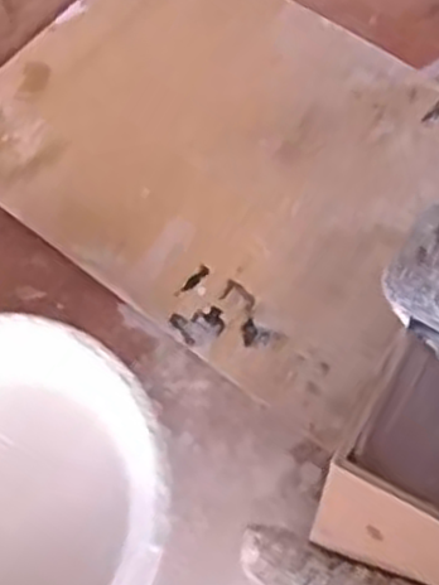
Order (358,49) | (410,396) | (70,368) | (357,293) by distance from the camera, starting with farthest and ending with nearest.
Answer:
(358,49) → (357,293) → (70,368) → (410,396)

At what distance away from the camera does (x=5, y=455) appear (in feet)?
1.536

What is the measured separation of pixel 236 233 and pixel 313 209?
0.048 meters

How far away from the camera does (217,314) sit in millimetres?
517

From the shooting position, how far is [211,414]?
501 mm

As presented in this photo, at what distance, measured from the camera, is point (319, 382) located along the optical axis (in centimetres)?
50.0

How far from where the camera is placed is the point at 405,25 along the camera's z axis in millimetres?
596

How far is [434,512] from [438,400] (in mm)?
48

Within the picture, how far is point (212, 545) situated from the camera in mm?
473

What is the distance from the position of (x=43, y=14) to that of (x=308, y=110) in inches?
7.67

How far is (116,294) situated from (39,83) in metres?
0.149

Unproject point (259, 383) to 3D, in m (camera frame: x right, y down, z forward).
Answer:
(0.021, 0.047, 0.504)

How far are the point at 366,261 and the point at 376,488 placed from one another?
19.4 centimetres

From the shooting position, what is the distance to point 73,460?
47.4 cm

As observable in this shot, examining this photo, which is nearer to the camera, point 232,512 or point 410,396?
point 410,396

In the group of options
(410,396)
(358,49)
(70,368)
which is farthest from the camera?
(358,49)

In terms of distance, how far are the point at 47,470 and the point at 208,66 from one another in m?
0.266

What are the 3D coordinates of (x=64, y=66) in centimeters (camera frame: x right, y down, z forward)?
(-9.8, -14.3, 57.9)

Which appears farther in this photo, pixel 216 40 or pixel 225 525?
pixel 216 40

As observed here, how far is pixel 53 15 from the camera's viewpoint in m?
0.614

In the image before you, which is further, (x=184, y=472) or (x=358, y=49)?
(x=358, y=49)

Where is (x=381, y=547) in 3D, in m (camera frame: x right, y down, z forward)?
(0.065, 0.100, 0.388)

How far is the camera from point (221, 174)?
550mm
